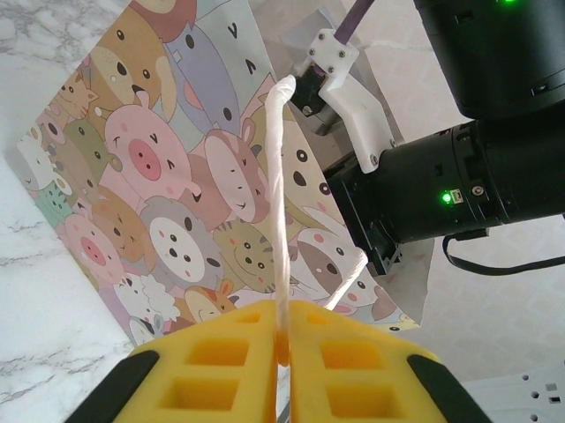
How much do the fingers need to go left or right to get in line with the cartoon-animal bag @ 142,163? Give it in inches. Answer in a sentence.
I need to move sideways to line up with the cartoon-animal bag @ 142,163, and the move is 3.3 inches to the left.
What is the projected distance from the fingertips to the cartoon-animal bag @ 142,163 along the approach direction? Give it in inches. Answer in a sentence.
Along the gripper's pointing direction, the cartoon-animal bag @ 142,163 lies ahead of the fingertips by 4.7 inches.
